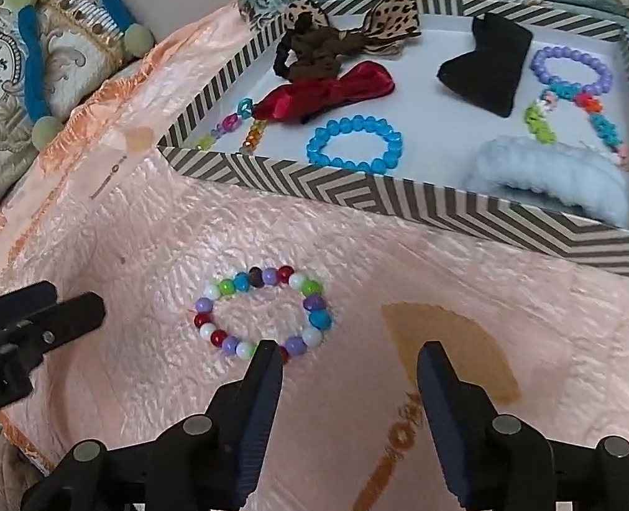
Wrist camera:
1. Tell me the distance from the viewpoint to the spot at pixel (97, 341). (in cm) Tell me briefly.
The spot at pixel (97, 341) has a depth from the camera of 22.4 centimetres.
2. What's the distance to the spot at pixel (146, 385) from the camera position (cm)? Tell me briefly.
The z-distance from the camera to the spot at pixel (146, 385) is 19.2 centimetres.
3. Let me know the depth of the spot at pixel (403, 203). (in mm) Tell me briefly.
Along the camera's viewing axis, the spot at pixel (403, 203) is 190 millimetres out.
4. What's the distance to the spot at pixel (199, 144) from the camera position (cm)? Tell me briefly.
The spot at pixel (199, 144) lies at roughly 29.9 centimetres from the camera.
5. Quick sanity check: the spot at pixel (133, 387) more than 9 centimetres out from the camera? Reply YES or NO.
YES
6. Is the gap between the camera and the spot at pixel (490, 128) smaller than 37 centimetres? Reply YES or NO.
YES
